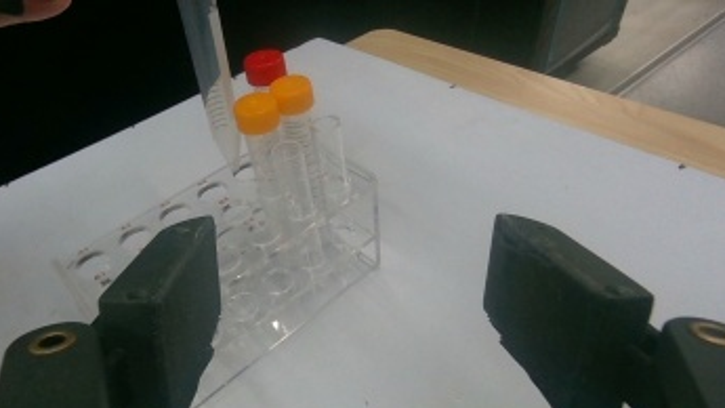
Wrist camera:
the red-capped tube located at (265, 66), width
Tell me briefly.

It's about 2.0 centimetres across.

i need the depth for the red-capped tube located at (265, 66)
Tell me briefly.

I'd say 22.6 centimetres.

